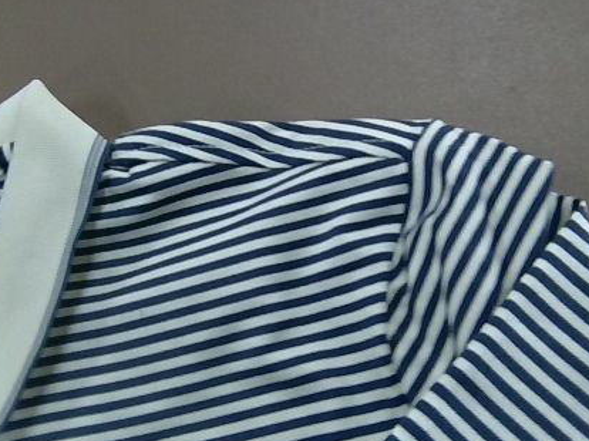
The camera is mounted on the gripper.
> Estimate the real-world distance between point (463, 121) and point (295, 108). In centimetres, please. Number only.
5.9
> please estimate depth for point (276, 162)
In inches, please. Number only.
9.1
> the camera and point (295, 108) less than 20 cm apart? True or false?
False.
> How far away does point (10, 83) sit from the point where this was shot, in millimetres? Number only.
270
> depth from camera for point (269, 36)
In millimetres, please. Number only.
248
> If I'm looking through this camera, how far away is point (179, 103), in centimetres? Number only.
25.0
